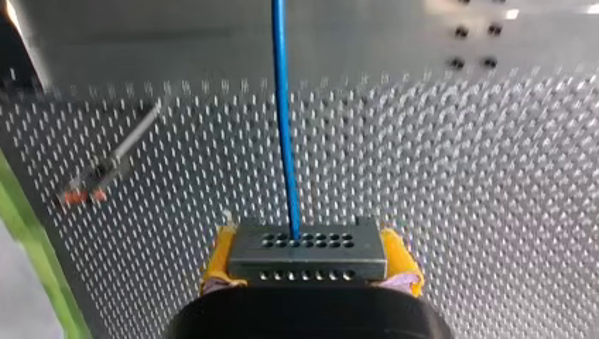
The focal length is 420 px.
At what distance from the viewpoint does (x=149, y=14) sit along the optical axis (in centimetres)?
39.7

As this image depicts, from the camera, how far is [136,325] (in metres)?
0.66

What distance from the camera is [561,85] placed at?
408 millimetres

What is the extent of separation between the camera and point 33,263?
0.59 m

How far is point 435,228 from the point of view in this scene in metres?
0.51

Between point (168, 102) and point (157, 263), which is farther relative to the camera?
point (157, 263)

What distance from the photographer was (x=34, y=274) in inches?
23.94

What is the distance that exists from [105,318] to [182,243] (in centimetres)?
21.6

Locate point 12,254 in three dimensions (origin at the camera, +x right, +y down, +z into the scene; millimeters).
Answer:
(-400, 102, 589)

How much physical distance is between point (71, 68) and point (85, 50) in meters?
0.03

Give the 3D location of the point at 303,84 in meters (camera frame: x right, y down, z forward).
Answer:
(0.002, -0.097, 0.424)

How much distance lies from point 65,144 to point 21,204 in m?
0.12

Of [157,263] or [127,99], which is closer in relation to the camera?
[127,99]

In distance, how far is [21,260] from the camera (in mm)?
594

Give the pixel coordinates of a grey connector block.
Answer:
[308,250]

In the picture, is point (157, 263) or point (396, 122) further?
point (157, 263)

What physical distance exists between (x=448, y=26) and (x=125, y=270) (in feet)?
1.65

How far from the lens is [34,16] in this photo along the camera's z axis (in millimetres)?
404
